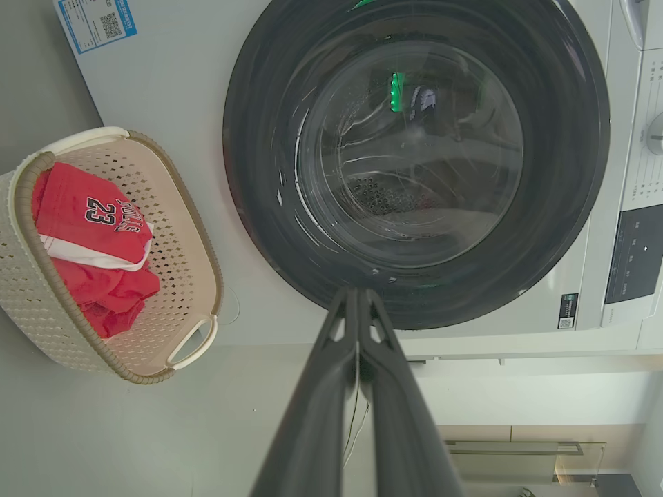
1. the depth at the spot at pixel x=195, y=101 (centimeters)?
around 48.3 cm
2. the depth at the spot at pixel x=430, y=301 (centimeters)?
around 48.2 cm
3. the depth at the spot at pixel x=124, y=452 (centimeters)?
around 51.5 cm
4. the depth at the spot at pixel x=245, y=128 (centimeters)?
around 45.9 cm
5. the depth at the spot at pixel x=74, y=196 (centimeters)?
around 38.2 cm
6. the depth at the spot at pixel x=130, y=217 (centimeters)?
around 43.9 cm
